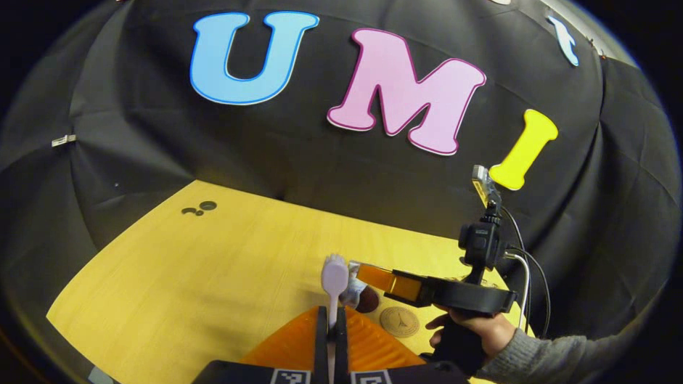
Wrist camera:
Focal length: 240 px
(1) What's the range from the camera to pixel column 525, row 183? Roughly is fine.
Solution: 599 millimetres
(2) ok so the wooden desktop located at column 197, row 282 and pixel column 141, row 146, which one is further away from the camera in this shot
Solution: pixel column 141, row 146
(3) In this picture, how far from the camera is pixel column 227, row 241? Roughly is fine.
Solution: 483 millimetres
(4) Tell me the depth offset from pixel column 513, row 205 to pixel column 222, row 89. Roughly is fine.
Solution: -165 millimetres
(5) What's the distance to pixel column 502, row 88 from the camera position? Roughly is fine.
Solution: 470 millimetres
